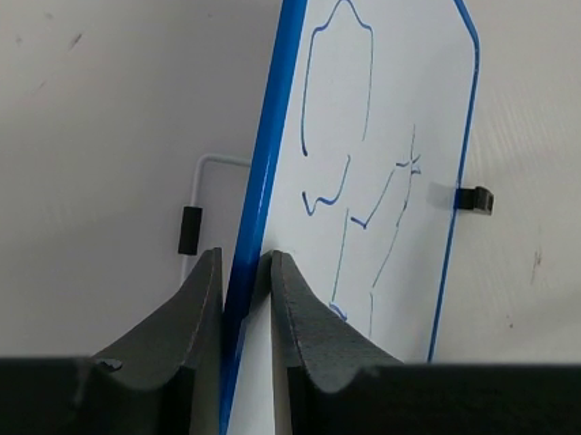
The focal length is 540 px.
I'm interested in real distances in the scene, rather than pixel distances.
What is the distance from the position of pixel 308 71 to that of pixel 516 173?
0.248m

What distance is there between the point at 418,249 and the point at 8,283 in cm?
21.4

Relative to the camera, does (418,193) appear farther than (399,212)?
Yes

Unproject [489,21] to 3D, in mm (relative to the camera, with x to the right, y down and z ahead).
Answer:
(127, -126, 346)

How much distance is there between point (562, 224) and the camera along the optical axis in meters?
0.367

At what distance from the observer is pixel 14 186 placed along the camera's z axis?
270 mm

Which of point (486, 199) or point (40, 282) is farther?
point (486, 199)

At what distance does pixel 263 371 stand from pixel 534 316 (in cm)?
27.3

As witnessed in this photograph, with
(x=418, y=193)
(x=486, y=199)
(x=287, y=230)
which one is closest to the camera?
(x=287, y=230)

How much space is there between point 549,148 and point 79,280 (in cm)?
30.6

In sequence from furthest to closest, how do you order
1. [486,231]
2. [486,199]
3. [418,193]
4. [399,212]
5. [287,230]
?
[486,231] → [486,199] → [418,193] → [399,212] → [287,230]

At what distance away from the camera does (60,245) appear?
0.277 m

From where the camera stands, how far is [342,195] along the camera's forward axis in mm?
184

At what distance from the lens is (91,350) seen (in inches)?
11.14

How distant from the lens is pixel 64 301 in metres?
0.278

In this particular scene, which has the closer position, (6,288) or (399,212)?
(399,212)

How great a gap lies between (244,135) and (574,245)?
0.776 feet

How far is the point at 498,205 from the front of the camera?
1.156 feet

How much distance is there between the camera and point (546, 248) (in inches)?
14.33

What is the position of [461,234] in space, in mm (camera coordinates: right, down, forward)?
(108, 11, 346)

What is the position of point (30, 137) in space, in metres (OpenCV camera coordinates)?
(-0.137, -0.042, 0.271)

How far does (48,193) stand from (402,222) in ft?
0.596

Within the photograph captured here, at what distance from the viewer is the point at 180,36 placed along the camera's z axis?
292 millimetres
